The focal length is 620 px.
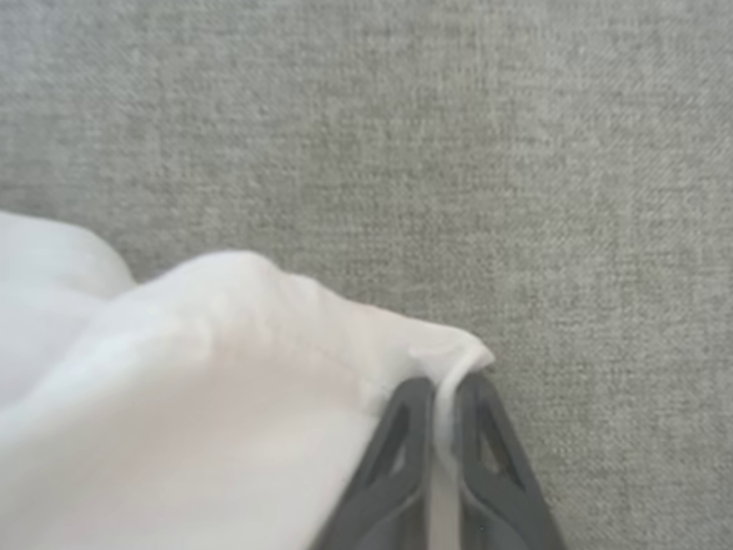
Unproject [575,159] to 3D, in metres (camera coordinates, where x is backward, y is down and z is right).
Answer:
(-0.099, -0.019, 0.034)

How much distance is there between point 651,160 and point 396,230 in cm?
4.3

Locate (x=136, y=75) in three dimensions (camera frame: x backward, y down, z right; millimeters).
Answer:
(-105, -30, -34)

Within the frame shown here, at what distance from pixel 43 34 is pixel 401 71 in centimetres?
5.5

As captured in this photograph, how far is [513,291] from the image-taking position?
3.80 inches

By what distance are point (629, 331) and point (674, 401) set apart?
1.4 cm

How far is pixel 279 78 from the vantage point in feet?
0.341

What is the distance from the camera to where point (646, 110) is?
9.9 centimetres

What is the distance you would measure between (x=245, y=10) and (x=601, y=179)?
6.1 cm

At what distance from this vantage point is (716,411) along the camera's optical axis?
0.091 metres

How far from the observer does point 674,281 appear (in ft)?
0.311

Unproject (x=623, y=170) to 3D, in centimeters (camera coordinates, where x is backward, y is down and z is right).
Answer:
(-9.8, -1.7, 4.2)

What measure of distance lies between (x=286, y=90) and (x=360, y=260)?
0.093 ft

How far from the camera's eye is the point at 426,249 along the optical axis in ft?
0.323

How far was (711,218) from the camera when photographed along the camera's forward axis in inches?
3.77

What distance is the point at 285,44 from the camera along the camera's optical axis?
0.344ft

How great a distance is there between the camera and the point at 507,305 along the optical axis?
0.096m

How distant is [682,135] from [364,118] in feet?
0.169
